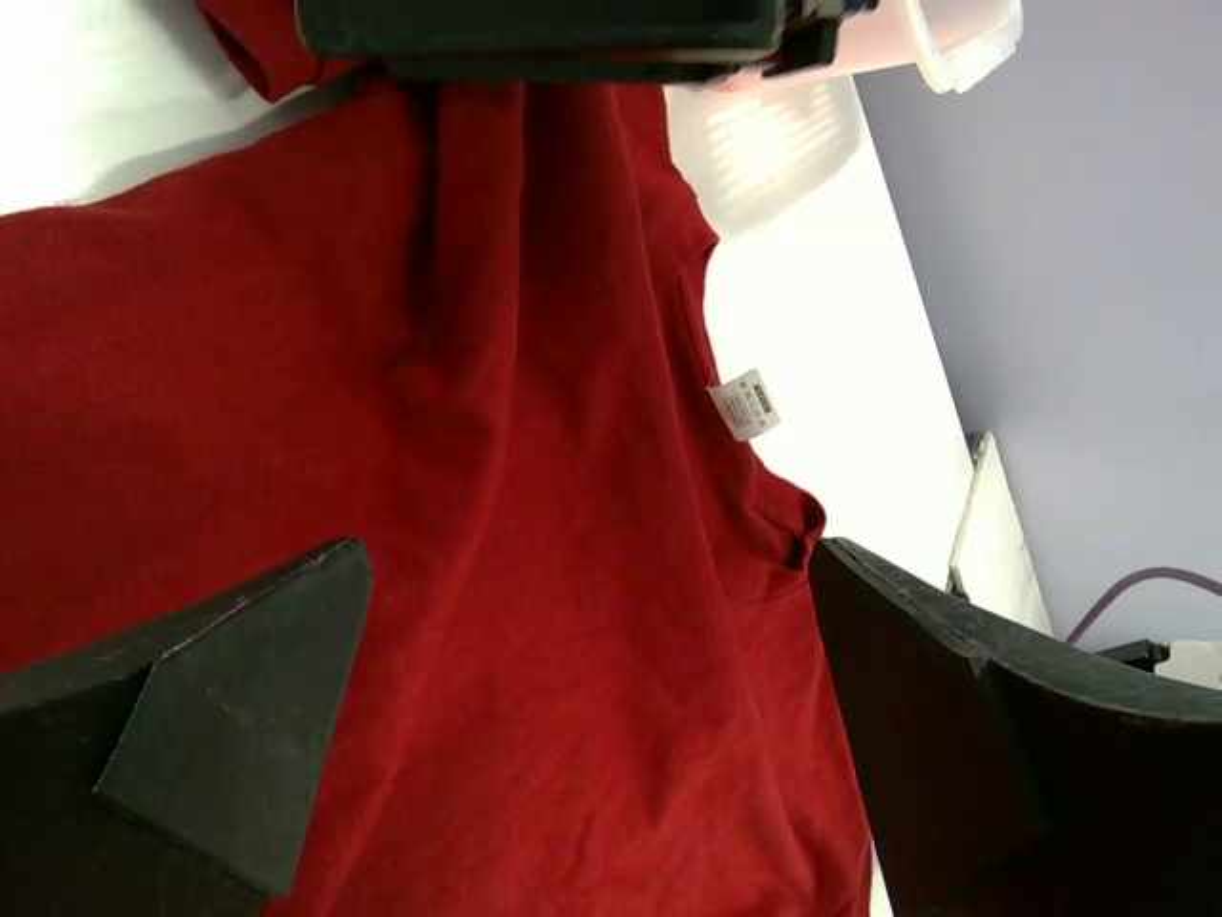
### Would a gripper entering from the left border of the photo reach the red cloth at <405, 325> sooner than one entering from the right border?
Yes

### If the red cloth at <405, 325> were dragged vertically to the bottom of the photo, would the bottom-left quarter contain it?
Yes

